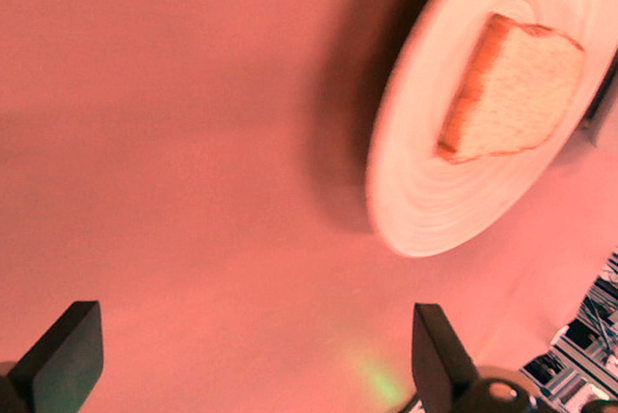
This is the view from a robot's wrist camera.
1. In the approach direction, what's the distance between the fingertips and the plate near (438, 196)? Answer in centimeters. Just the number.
24.2
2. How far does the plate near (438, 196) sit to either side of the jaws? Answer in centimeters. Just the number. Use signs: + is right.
12.3
